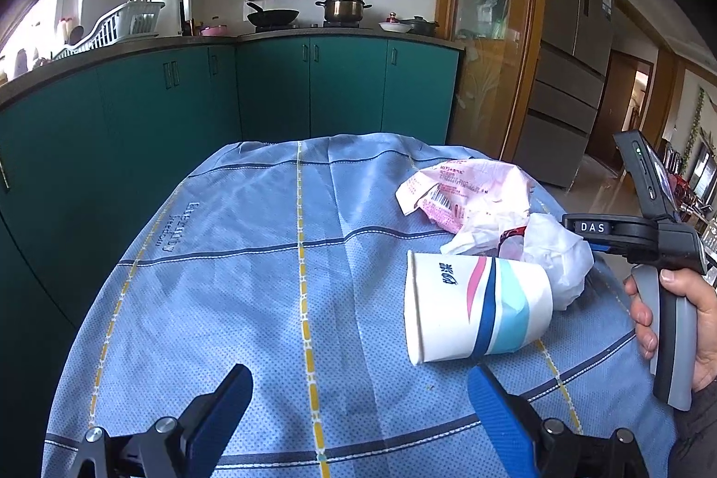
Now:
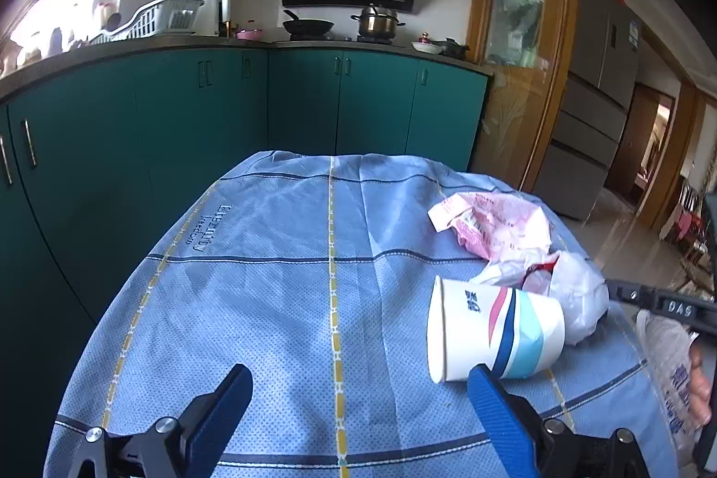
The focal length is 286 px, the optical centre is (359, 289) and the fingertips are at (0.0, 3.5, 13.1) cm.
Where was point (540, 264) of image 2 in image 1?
[514, 229]
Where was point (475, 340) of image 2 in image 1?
[453, 316]
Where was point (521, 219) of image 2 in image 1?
[496, 183]
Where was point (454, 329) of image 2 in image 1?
[429, 305]
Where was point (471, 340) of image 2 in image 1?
[449, 316]
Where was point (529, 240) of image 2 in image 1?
[505, 206]
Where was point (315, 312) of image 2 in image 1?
[285, 301]
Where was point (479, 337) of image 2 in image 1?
[458, 312]
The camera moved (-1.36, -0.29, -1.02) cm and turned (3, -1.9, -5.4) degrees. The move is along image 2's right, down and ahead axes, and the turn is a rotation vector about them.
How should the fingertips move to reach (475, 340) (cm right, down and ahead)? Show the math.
Same point in image 1: (453, 316)
Lens distortion: too large to triangulate
Depth ≈ 14.7 cm
Right of the camera ≈ 6.4 cm
Down from the camera ≈ 2.8 cm
From the fingertips = (right, down, depth) − fingertips = (6.4, 2.8, 14.7) − (0.0, 3.5, 13.1) = (6.4, -0.7, 1.6) cm
Is that point where the fingertips would close? no
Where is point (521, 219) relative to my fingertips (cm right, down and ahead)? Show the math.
Same point in image 1: (496, 183)
Lens distortion: too large to triangulate
Depth ≈ 24.5 cm
Right of the camera ≈ 16.2 cm
Down from the camera ≈ -7.0 cm
From the fingertips = (right, down, depth) − fingertips = (16.2, -7.0, 24.5) − (0.0, 3.5, 13.1) = (16.2, -10.5, 11.4) cm
Is that point where the fingertips would close? no
